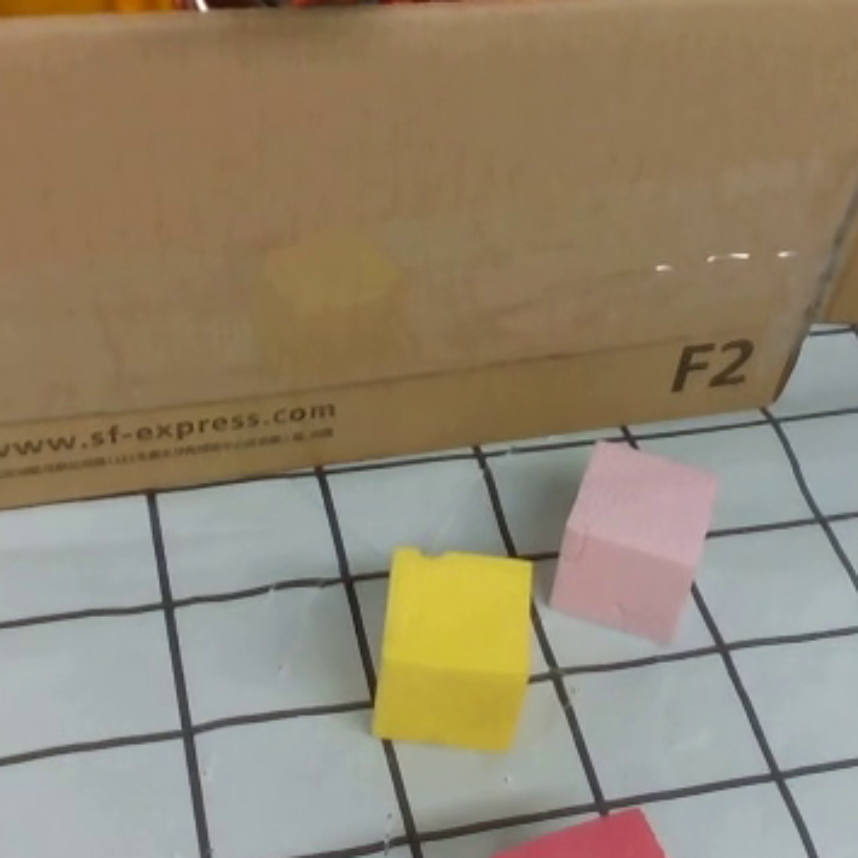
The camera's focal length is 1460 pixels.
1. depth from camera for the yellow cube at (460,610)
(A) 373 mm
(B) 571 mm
A
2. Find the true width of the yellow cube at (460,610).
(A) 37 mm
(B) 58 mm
A
